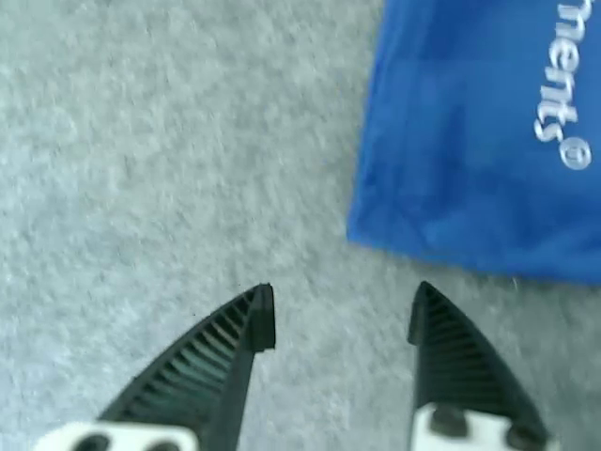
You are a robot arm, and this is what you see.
What depth would a depth sensor at the camera report for the spot at 324,53 (cm)? Round it. Roughly 23 centimetres from the viewpoint.
Compute the depth of the spot at 114,238 in camera coordinates. I need it in cm. Round it. 25 centimetres.
Between the spot at 118,258 and the spot at 324,53, what's the distance (cm)? Round it. roughly 16 centimetres
Less than 40 centimetres between the lens and the spot at 190,220? yes
Roughly how far is the spot at 501,432 from the spot at 267,234 in the actual scene (cm)? Round it. I'd say 17 centimetres.
Nearer to camera: the spot at 118,258, or the spot at 501,432? The spot at 501,432 is the nearer one.
